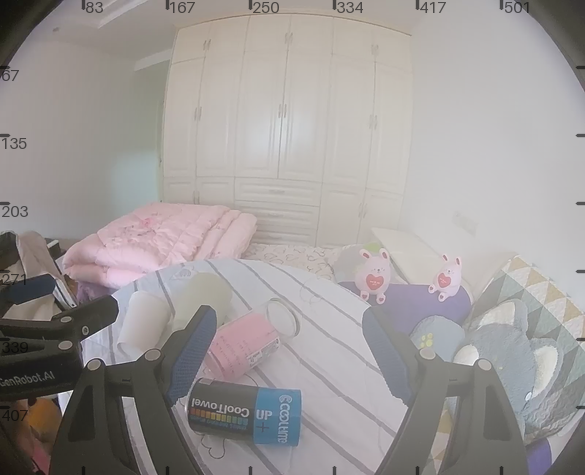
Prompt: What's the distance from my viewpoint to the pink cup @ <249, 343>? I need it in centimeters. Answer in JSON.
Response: {"answer_cm": 24.7}

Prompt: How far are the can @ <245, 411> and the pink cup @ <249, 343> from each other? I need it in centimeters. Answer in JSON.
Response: {"answer_cm": 9.3}

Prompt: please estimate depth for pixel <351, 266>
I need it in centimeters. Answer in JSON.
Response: {"answer_cm": 120.5}

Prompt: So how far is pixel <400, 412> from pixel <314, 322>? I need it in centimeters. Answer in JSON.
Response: {"answer_cm": 20.5}

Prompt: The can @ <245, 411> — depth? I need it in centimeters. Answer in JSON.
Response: {"answer_cm": 16.0}

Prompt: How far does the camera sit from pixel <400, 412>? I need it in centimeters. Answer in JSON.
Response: {"answer_cm": 20.0}

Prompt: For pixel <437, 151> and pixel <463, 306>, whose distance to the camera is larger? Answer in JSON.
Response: {"answer": "pixel <437, 151>"}

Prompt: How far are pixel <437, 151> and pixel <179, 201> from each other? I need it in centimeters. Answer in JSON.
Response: {"answer_cm": 232.6}

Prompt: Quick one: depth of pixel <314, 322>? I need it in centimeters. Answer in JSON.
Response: {"answer_cm": 36.3}

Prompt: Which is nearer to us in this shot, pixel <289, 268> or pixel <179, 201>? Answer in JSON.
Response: {"answer": "pixel <289, 268>"}

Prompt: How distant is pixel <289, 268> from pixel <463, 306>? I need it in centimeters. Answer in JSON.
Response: {"answer_cm": 68.2}

